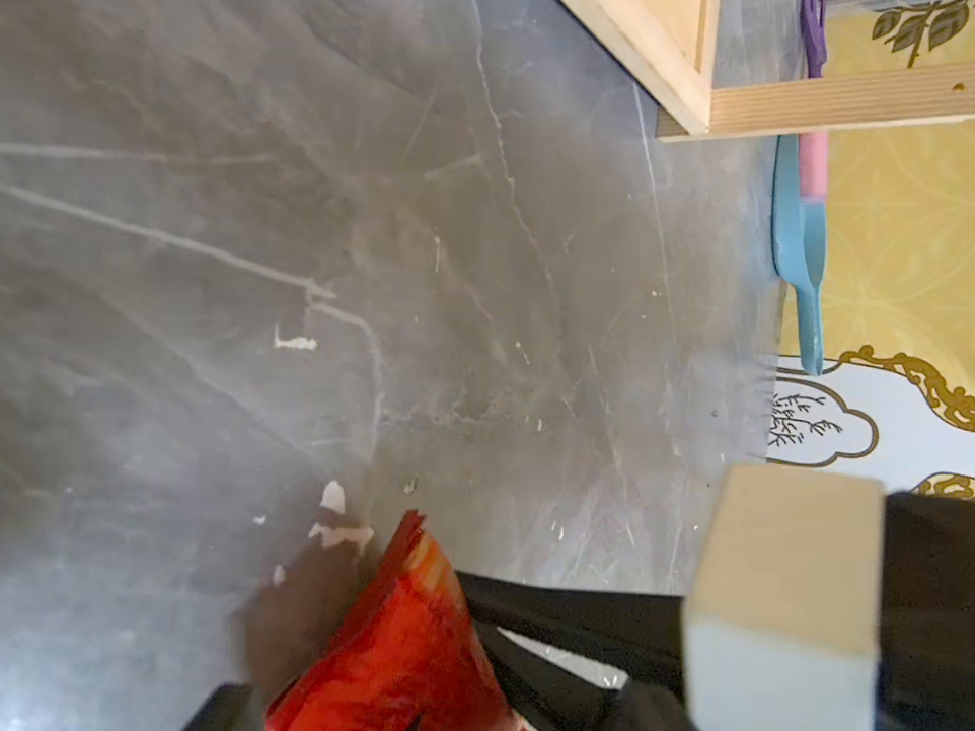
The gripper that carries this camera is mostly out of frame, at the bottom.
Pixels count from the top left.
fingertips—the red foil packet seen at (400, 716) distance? roughly 0.063 m
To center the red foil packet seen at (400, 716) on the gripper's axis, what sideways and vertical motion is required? left 0.006 m / down 0.050 m
